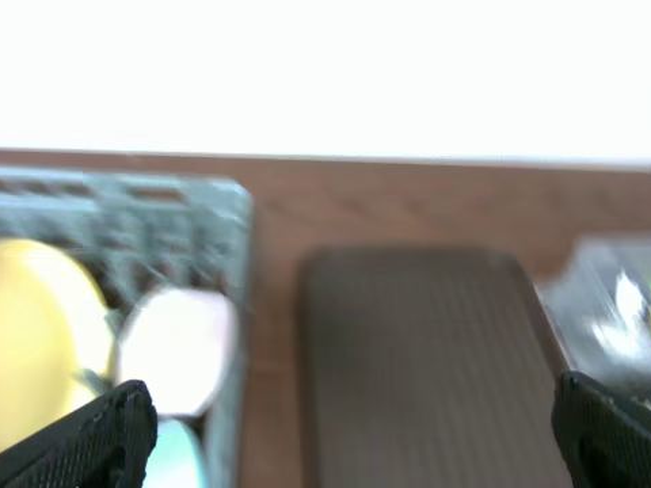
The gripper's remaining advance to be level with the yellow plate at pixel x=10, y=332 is 20.7cm.
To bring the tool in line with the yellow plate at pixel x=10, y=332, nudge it left.
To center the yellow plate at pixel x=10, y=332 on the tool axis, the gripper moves 26.6cm to the left and 14.2cm down.
